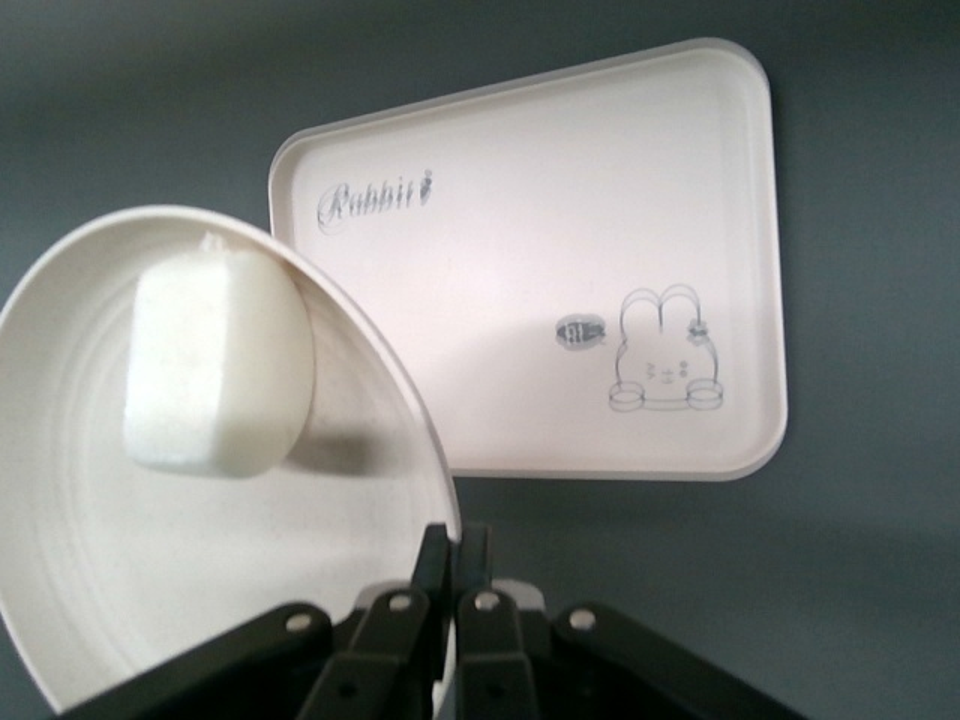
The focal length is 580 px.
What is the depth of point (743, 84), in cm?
28.6
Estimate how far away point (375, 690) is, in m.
0.088
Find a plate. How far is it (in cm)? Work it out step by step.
Pixel: (558, 243)
Edges: (516, 81), (540, 476)
Apparent span = √((540 − 516)² + (476 − 81)²) = 396 px
Real span ≈ 22.8 cm
Distance = focal length × real span / apparent span = 580 × 22.8 / 396 = 33.4 cm
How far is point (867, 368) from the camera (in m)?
0.282
